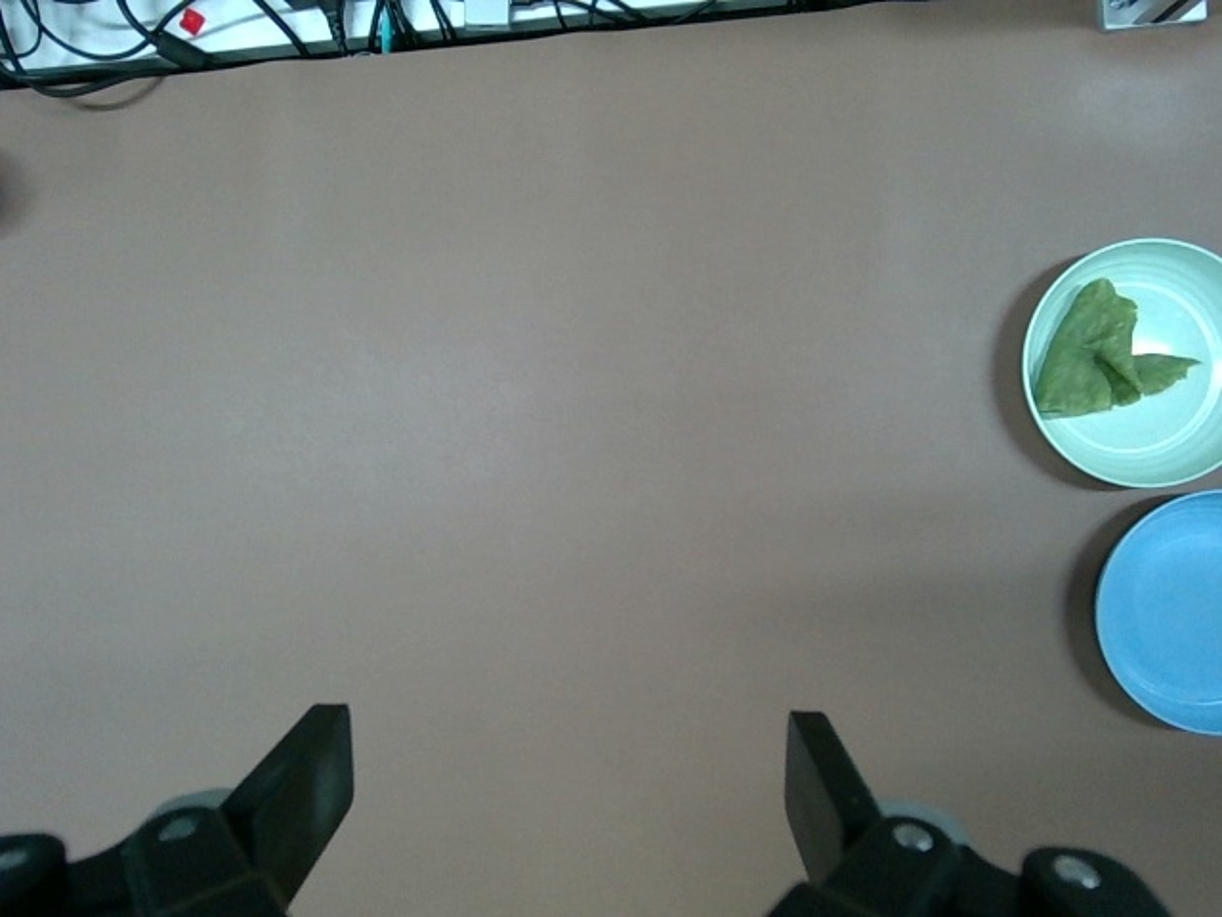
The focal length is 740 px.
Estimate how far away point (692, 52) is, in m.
0.621
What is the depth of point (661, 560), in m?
0.628
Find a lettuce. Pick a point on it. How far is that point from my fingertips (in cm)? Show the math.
Where the fingertips would meet: at (570, 746), depth: about 16.4 cm
Lettuce: at (1096, 350), depth: about 59.1 cm
Ahead = object depth - fingertip depth = 59.1 - 16.4 = 42.7 cm
Right of the fingertips: about 39.7 cm
Down from the fingertips: about -15.6 cm
Straight-line distance = sqrt(ahead^2 + right^2 + down^2) = sqrt(42.7^2 + 39.7^2 + (-15.6)^2) = 60.4 cm
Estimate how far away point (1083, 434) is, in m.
0.610
